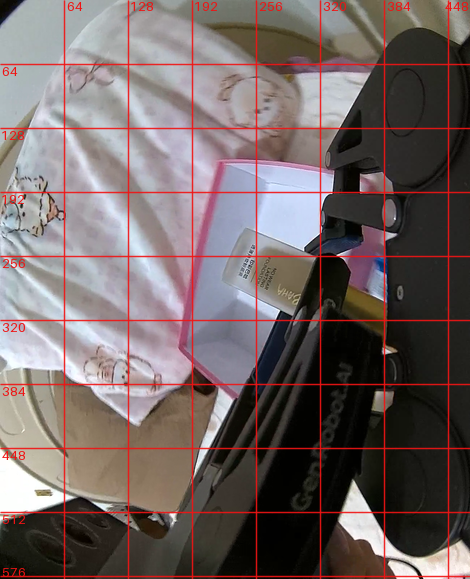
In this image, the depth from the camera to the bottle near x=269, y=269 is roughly 13.8 centimetres.
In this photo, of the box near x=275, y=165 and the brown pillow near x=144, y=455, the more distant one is the brown pillow.
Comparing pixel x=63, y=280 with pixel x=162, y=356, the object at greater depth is pixel x=162, y=356.
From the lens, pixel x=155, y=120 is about 27.4 centimetres away.
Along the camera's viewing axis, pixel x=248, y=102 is 30.9 centimetres out.
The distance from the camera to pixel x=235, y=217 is 37.7 centimetres.
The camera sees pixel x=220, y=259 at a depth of 39.1 centimetres.
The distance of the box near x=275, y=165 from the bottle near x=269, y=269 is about 20.3 centimetres.
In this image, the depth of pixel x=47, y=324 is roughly 30.8 centimetres.
